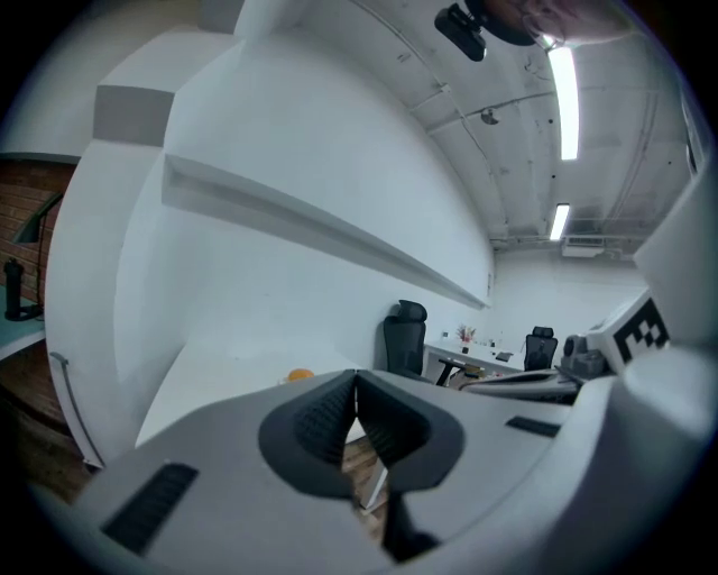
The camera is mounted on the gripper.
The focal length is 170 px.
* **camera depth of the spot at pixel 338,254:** 98.6 centimetres
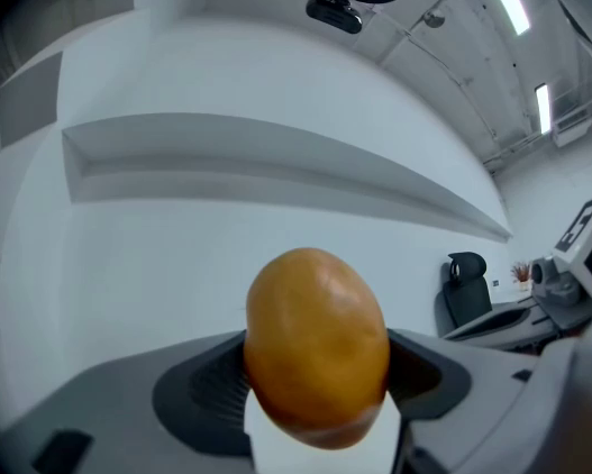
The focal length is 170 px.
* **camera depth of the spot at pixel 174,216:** 40.2 centimetres
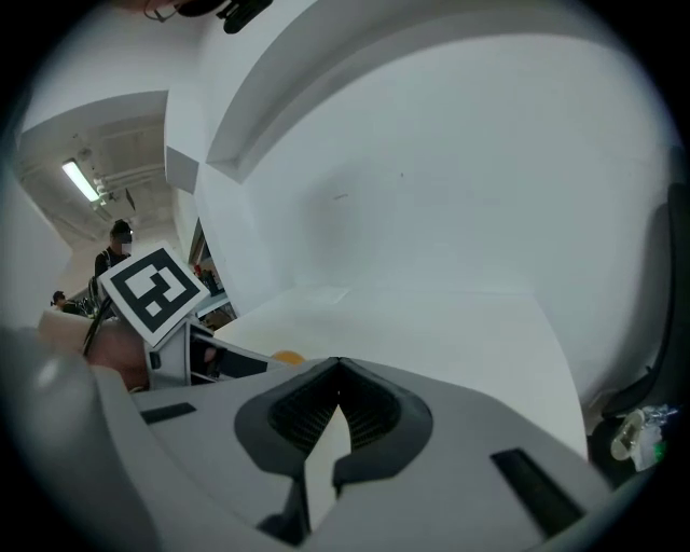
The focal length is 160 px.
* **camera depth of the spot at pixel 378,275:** 44.3 centimetres
